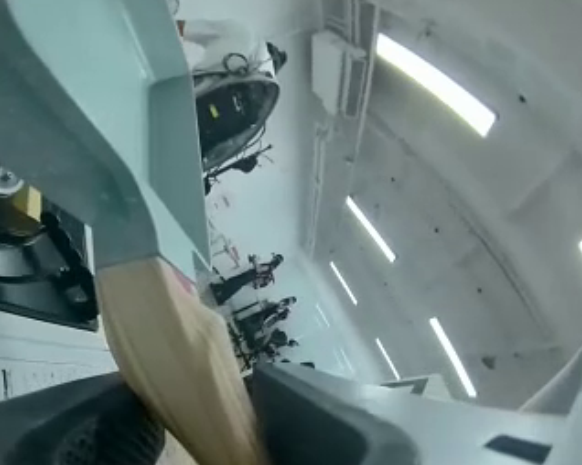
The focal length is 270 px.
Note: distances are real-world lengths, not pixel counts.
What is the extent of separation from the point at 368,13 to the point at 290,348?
6.01 metres

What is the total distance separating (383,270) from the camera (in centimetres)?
596.6

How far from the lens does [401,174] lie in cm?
417.2

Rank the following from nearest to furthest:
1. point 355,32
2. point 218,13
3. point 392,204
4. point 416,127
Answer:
1. point 218,13
2. point 355,32
3. point 416,127
4. point 392,204

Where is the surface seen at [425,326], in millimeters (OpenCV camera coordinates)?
(2638, 1751, 5265)

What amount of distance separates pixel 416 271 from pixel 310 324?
2.63 m

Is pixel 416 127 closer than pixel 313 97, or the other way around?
pixel 416 127

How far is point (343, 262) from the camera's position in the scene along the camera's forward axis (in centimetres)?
708.9

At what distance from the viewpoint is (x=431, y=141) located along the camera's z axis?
3162 mm

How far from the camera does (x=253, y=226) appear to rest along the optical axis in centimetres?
581.5

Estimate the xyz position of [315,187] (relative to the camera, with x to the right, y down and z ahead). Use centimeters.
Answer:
(47.5, -83.8, 532.3)

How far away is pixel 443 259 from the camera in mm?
4146

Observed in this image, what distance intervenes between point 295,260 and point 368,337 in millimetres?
2570

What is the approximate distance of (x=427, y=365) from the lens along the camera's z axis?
5.46m

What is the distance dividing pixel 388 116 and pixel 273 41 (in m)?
1.71

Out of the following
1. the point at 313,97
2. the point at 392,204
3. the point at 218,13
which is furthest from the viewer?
the point at 392,204

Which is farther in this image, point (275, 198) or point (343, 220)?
point (343, 220)

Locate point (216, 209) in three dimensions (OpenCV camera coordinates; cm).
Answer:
(-129.4, -41.5, 478.0)

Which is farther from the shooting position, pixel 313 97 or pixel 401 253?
pixel 401 253

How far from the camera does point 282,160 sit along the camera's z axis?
185.11 inches

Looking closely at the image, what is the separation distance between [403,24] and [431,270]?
3495 mm

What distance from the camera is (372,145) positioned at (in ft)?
14.37

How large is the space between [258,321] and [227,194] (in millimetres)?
2640
